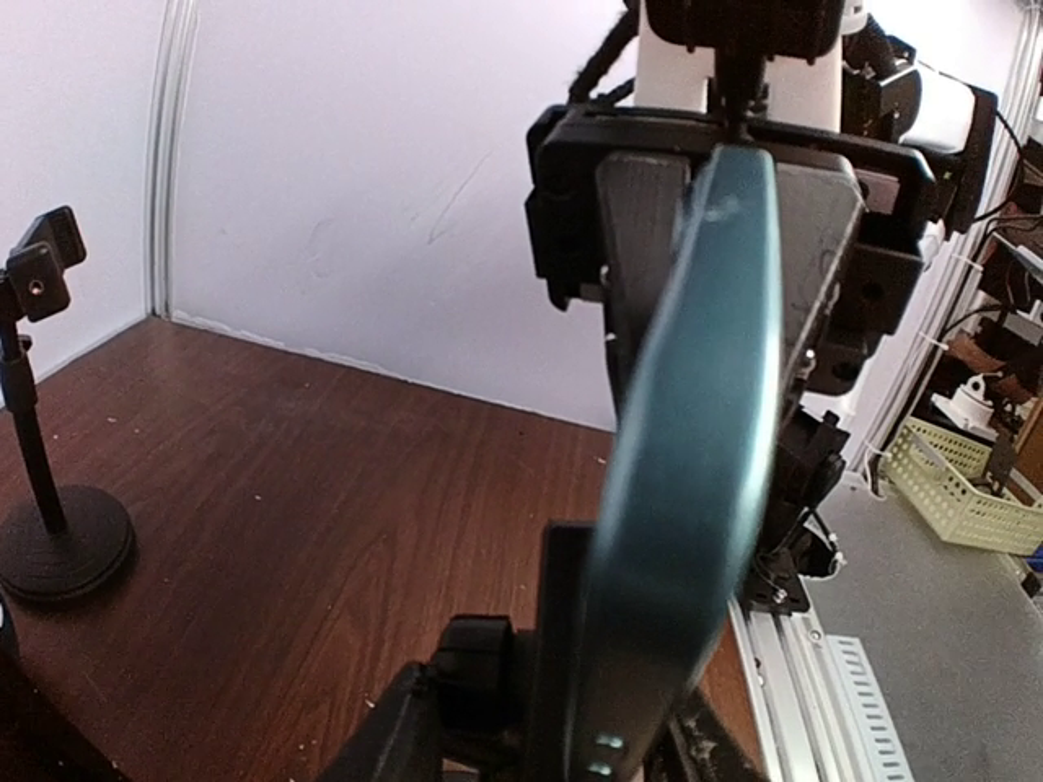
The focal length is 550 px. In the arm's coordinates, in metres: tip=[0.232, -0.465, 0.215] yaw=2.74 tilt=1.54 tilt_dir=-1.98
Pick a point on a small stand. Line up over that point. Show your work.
Small stand: pixel (67, 544)
Going straight down, the gripper lands at: (541, 692)
Gap right in the image ≈ -0.280 m
Gap up in the image ≈ 0.133 m
Image right, in the arm's axes = (cos(yaw), sin(yaw)) = (cos(2.74), sin(2.74)) = (-0.920, 0.391)
Image up, in the arm's axes = (-sin(yaw), cos(yaw)) = (-0.391, -0.920)
Move = gap right × image right + gap up × image up = -0.280 × (-0.920, 0.391) + 0.133 × (-0.391, -0.920) = (0.206, -0.232) m
Goal = tip + move = (0.232, -0.465) + (0.206, -0.232) = (0.438, -0.697) m
Distance to move = √(0.206² + (-0.232)²) = 0.310 m
Lined up before the move (within 0.02 m)? 0.310 ≥ 0.02, so no
